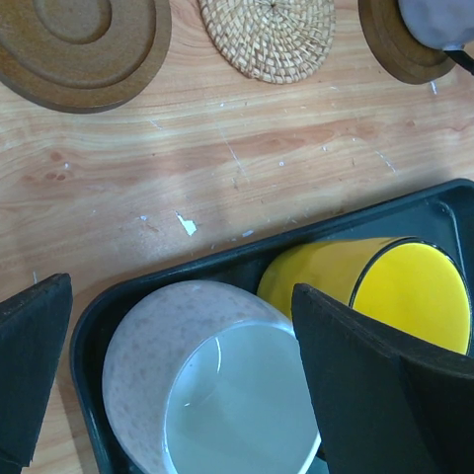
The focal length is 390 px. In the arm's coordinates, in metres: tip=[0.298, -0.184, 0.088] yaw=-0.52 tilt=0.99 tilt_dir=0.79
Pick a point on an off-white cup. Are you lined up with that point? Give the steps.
Off-white cup: at (207, 395)
Going straight down, the gripper lands at: (142, 282)
Error right in the image: about 0.044 m
Error up in the image: about -0.066 m
Image right, in the arm's axes = (cos(yaw), sin(yaw)) = (cos(-0.52), sin(-0.52)) = (0.868, -0.497)
Image up, in the arm's axes = (-sin(yaw), cos(yaw)) = (0.497, 0.868)
Move = error right * image right + error up * image up = 0.044 * (0.868, -0.497) + (-0.066) * (0.497, 0.868) = (0.005, -0.079) m
New position = tip + move = (0.298, -0.184) + (0.005, -0.079) = (0.303, -0.263) m
Length of the move = sqrt(0.005^2 + (-0.079)^2) = 0.079 m
Lined up (within 0.02 m)? 0.079 >= 0.02, so no
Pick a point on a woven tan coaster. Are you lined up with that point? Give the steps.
Woven tan coaster: at (276, 41)
Going straight down, the gripper lands at: (142, 282)
Error right in the image: about 0.089 m
Error up in the image: about 0.157 m
Image right, in the arm's axes = (cos(yaw), sin(yaw)) = (cos(-0.52), sin(-0.52)) = (0.868, -0.497)
Image up, in the arm's axes = (-sin(yaw), cos(yaw)) = (0.497, 0.868)
Move = error right * image right + error up * image up = 0.089 * (0.868, -0.497) + 0.157 * (0.497, 0.868) = (0.155, 0.092) m
New position = tip + move = (0.298, -0.184) + (0.155, 0.092) = (0.453, -0.092) m
Length of the move = sqrt(0.155^2 + 0.092^2) = 0.180 m
Lined up (within 0.02 m)? 0.180 >= 0.02, so no
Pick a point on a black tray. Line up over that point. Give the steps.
Black tray: at (446, 214)
Going straight down, the gripper lands at: (142, 282)
Error right in the image: about 0.270 m
Error up in the image: about 0.056 m
Image right, in the arm's axes = (cos(yaw), sin(yaw)) = (cos(-0.52), sin(-0.52)) = (0.868, -0.497)
Image up, in the arm's axes = (-sin(yaw), cos(yaw)) = (0.497, 0.868)
Move = error right * image right + error up * image up = 0.270 * (0.868, -0.497) + 0.056 * (0.497, 0.868) = (0.262, -0.086) m
New position = tip + move = (0.298, -0.184) + (0.262, -0.086) = (0.560, -0.270) m
Length of the move = sqrt(0.262^2 + (-0.086)^2) = 0.276 m
Lined up before the move (within 0.02 m)? 0.276 >= 0.02, so no
